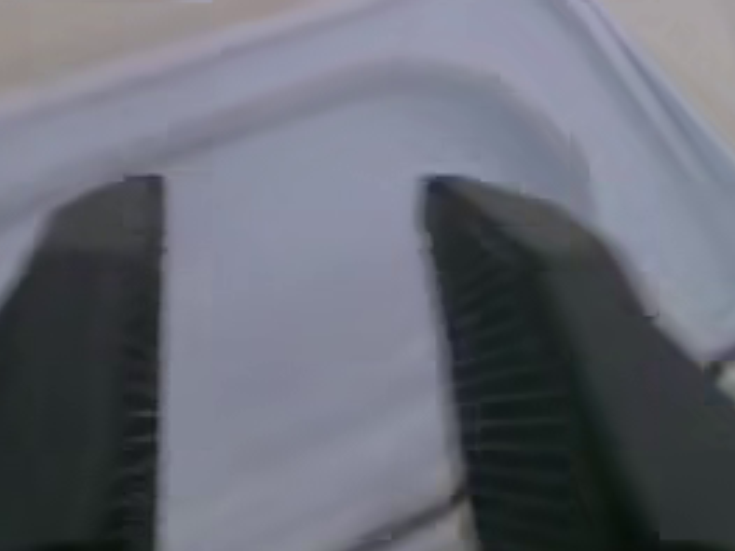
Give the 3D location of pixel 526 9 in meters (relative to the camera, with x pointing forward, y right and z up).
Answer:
(0.211, 0.030, 0.051)

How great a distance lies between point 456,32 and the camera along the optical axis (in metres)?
0.201

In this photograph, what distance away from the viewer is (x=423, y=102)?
190 mm

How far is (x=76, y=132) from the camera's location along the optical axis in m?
0.168

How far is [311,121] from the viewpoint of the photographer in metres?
0.182

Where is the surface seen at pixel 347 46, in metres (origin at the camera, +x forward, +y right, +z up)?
(0.193, -0.003, 0.040)

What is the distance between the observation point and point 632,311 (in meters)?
0.075

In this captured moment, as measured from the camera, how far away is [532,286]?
3.00 inches

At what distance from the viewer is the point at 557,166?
0.189 meters

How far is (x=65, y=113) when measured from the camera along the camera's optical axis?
171mm

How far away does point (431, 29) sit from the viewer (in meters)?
0.200
